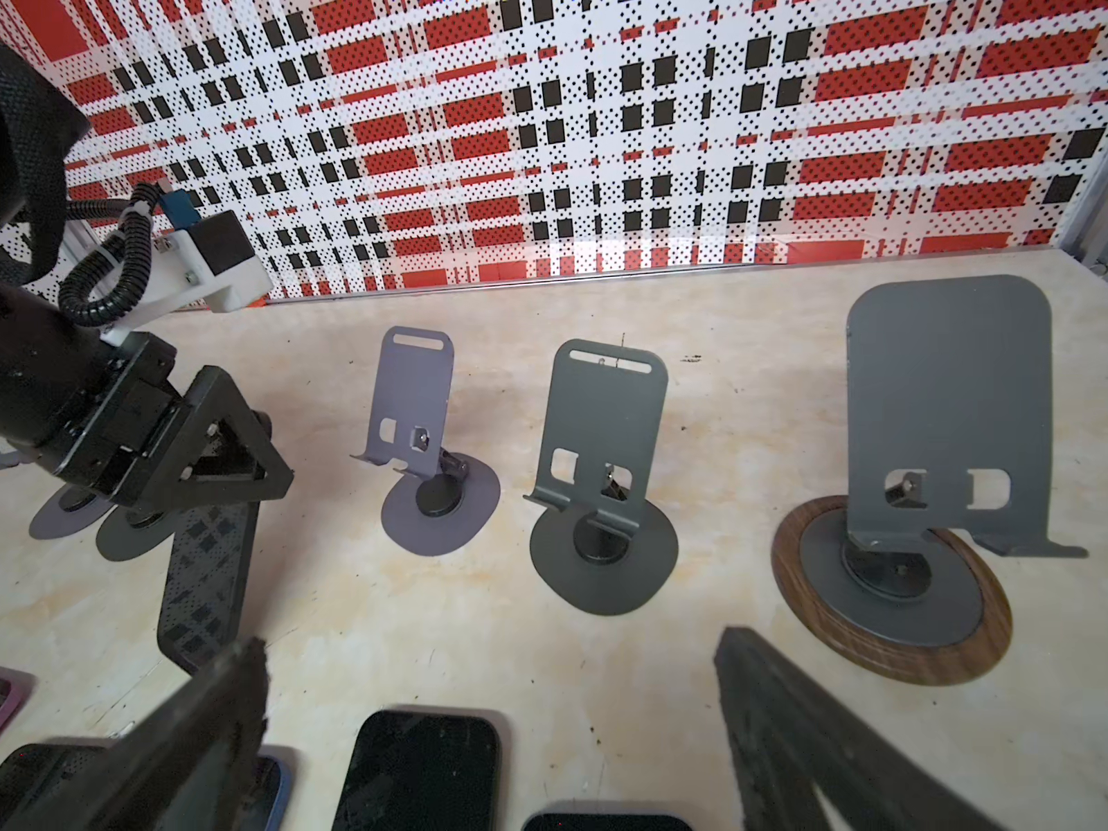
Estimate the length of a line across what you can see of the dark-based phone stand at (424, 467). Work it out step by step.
True size: about 13.6 cm
Edges: (382, 341), (453, 550)
Apparent size = sqrt((453 - 382)^2 + (550 - 341)^2) = 221 px
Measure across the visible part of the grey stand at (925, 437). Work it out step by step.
True size: about 15.1 cm
Edges: (902, 282), (957, 642)
Apparent size = sqrt((957 - 902)^2 + (642 - 282)^2) = 364 px
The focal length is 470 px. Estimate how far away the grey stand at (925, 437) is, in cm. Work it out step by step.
Depth = focal length * true size / apparent size = 470 * 15.1 / 364 = 19.5 cm
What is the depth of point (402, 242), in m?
0.630
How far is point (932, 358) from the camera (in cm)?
18.1
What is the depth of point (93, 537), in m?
0.382
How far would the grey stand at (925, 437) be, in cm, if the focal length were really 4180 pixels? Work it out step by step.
Depth = focal length * true size / apparent size = 4180 * 15.1 / 364 = 173.4 cm
